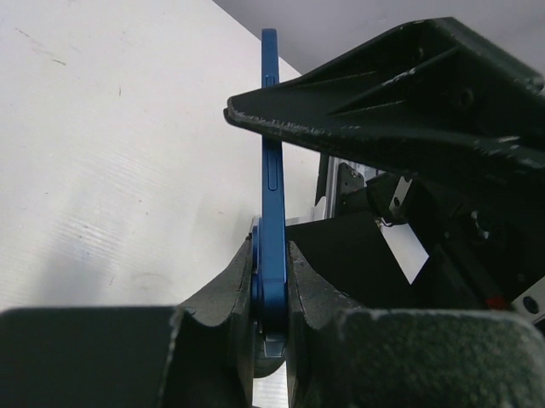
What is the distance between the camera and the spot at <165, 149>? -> About 0.435 m
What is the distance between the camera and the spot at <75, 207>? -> About 0.345 m
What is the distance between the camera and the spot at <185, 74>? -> About 0.495 m
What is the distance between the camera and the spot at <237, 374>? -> About 0.065 m
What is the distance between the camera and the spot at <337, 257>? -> About 0.193 m
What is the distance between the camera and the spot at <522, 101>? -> About 0.095 m
